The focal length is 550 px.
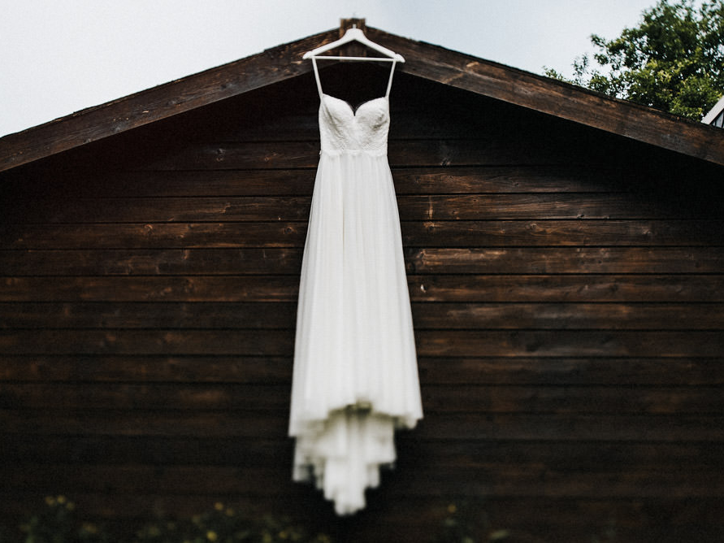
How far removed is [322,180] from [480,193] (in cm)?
78

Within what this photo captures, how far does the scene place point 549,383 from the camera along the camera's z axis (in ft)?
8.16

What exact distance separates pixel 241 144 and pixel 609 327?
1.93m

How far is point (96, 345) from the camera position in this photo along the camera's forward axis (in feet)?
8.34

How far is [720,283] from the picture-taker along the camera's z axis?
8.31 ft

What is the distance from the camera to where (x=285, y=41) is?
7.79 ft

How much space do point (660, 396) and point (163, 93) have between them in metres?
2.58

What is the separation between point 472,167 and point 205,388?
5.33 ft

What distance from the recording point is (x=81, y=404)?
98.9 inches

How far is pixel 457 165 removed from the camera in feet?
8.54

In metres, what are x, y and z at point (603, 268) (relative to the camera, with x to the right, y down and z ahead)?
(1.12, -0.01, 2.54)

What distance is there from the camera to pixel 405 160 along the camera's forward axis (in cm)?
261

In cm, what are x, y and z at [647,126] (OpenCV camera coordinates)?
(119, -61, 231)

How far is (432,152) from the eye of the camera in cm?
261

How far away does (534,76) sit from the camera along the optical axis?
2.35 metres

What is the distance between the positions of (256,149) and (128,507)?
176cm

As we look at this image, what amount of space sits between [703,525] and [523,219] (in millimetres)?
1547

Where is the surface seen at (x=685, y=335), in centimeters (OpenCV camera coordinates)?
(147, 29, 251)
